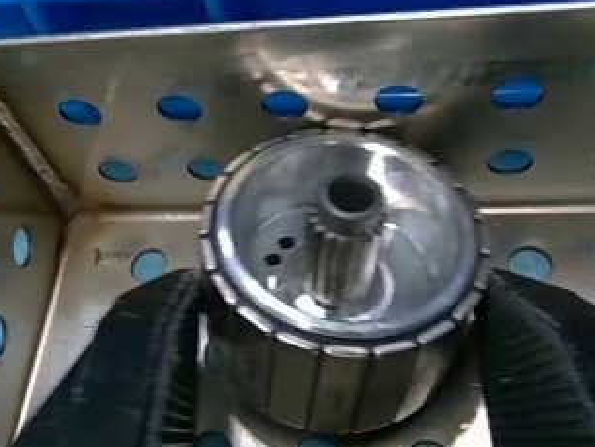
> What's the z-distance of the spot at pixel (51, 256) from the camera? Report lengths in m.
Roughly 0.125 m from the viewpoint.
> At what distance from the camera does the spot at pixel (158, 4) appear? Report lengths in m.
About 0.103 m from the camera.
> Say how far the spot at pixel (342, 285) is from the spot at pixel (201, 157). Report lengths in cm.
About 3.7 cm apart.
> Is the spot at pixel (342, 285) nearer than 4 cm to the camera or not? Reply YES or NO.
NO.
